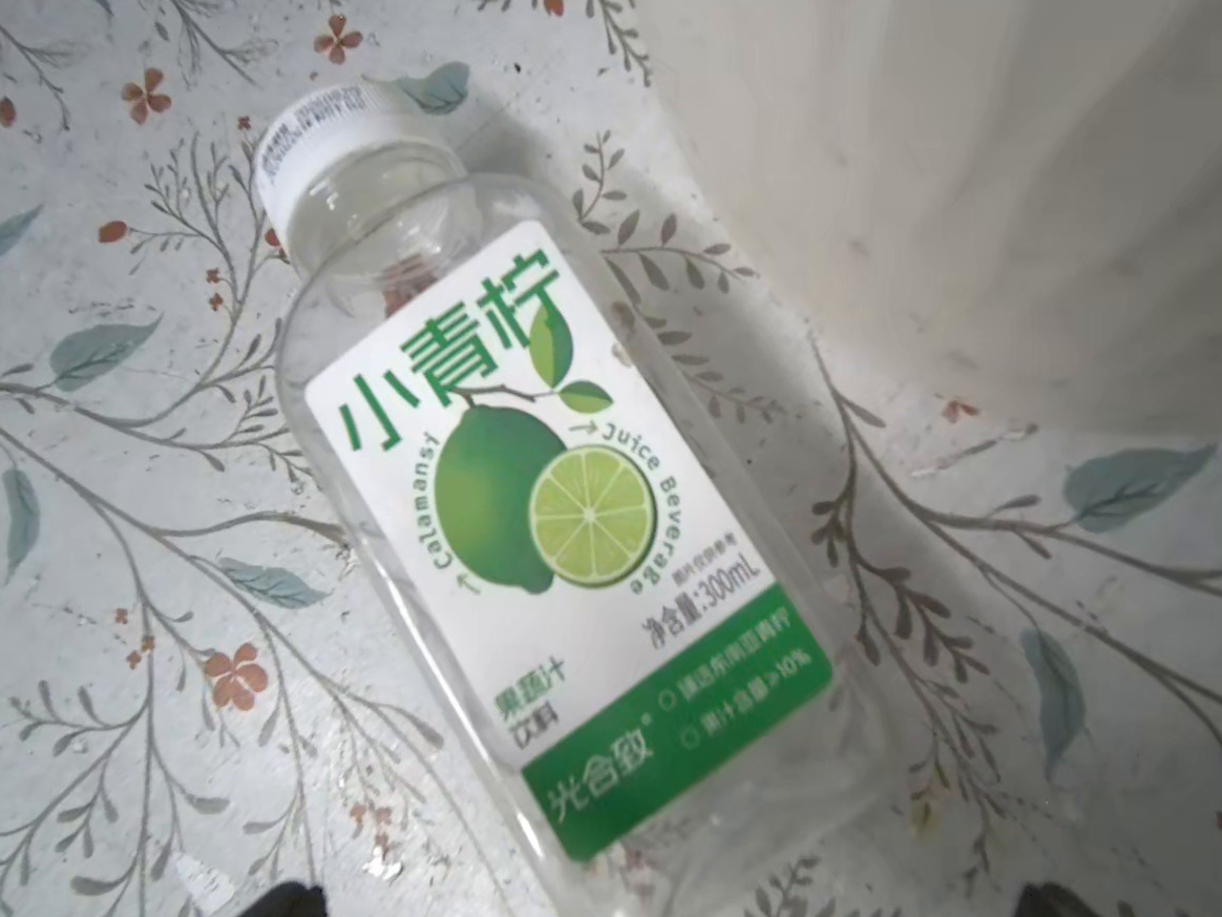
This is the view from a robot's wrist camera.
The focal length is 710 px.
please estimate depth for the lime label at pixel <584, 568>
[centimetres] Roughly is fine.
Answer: 12 centimetres.
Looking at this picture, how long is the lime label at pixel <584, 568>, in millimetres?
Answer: 92 millimetres.
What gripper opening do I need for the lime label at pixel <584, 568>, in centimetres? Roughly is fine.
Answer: 5 centimetres.
